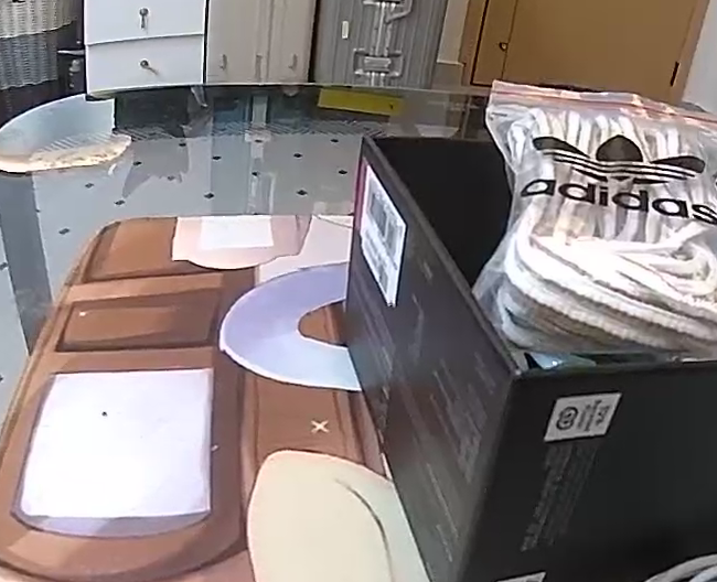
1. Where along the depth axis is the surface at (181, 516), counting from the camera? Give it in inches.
7.1 inches
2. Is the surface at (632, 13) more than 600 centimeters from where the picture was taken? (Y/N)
N
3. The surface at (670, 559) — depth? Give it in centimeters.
15.8 centimeters
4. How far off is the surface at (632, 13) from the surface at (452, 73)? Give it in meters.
0.773 meters
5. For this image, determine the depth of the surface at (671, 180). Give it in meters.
0.164 meters
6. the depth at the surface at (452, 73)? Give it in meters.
2.536 meters
